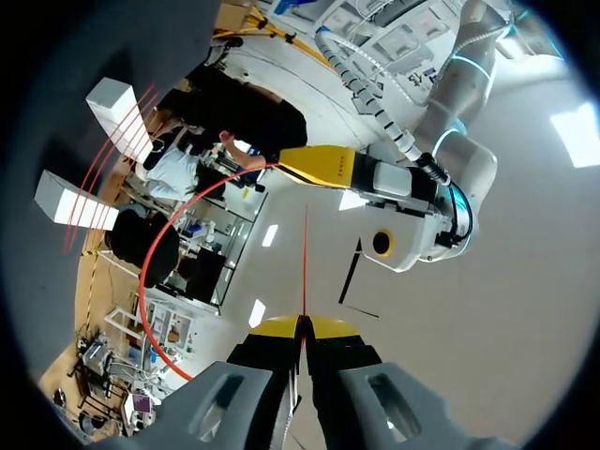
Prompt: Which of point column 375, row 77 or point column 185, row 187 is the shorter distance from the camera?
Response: point column 185, row 187

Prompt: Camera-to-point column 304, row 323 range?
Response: 9.4 centimetres

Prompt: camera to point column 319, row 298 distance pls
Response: 232.9 centimetres

